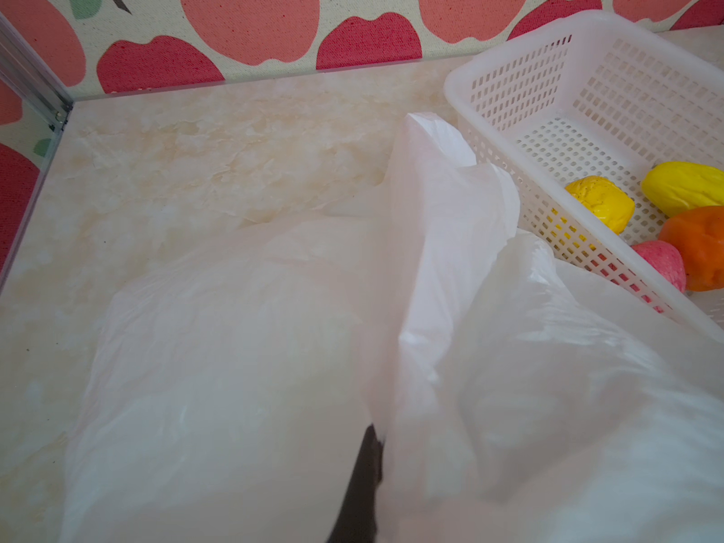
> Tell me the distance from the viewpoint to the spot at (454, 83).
306 millimetres
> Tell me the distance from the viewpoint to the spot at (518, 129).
407 millimetres
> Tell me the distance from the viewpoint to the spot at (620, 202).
273 millimetres
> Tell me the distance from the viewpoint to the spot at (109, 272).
355 millimetres
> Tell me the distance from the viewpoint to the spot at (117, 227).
381 millimetres
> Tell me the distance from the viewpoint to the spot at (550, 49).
355 millimetres
